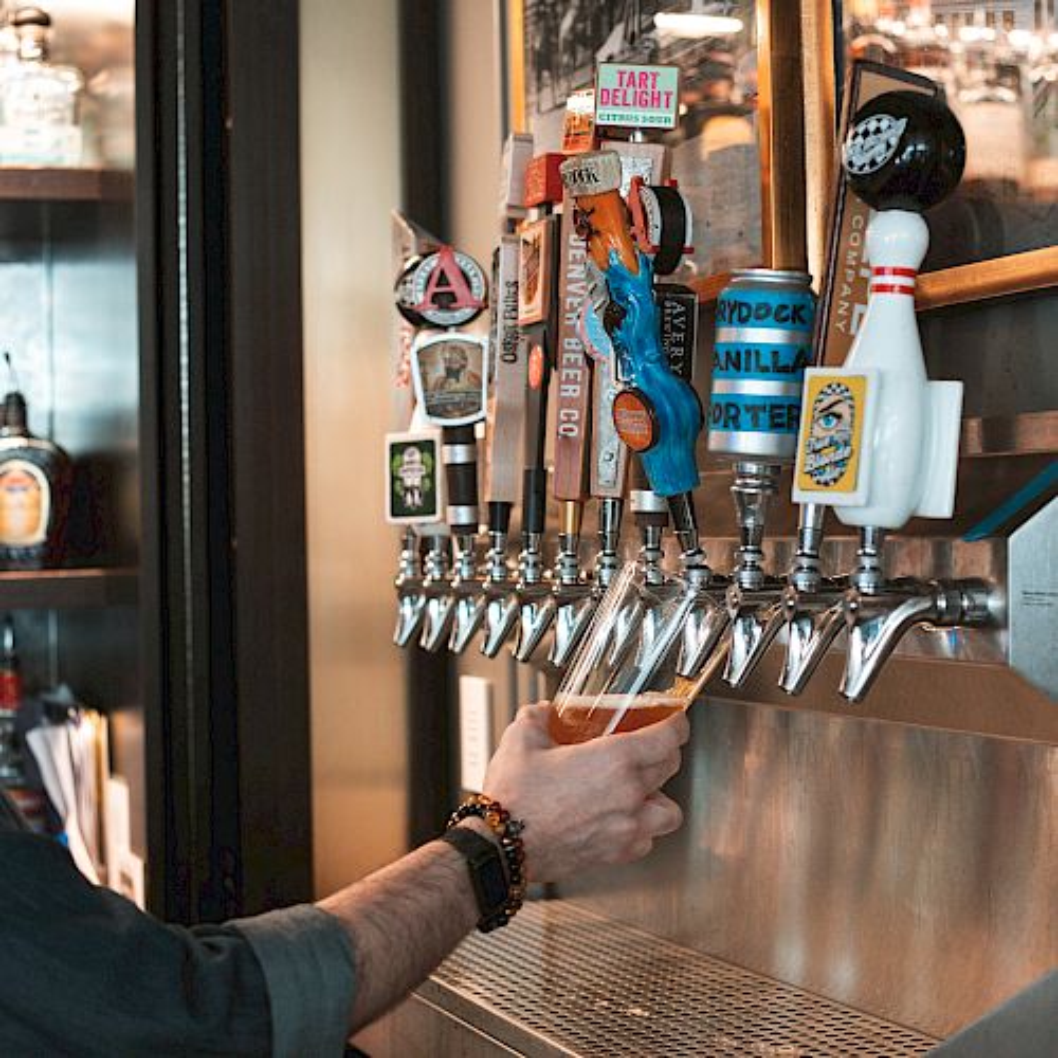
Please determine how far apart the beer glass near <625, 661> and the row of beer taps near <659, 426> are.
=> ~0.16 meters
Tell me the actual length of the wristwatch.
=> ~0.06 meters
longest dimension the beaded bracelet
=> ~0.08 meters
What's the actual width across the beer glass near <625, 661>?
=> ~0.08 meters
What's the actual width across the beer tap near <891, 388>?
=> ~0.09 meters
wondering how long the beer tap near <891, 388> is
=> ~0.35 meters
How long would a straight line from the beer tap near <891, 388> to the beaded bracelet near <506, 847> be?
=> ~0.41 meters
